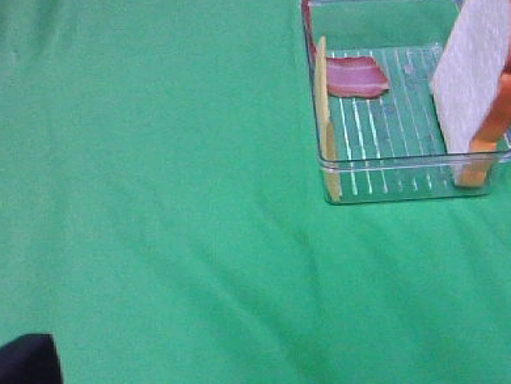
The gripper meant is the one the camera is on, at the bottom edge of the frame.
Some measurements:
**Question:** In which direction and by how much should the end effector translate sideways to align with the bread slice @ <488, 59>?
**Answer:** 4.4 inches to the right

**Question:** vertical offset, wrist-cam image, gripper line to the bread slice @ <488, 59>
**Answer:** 0.4 inches up

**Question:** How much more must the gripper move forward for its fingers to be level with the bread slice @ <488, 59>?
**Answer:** about 12.6 inches

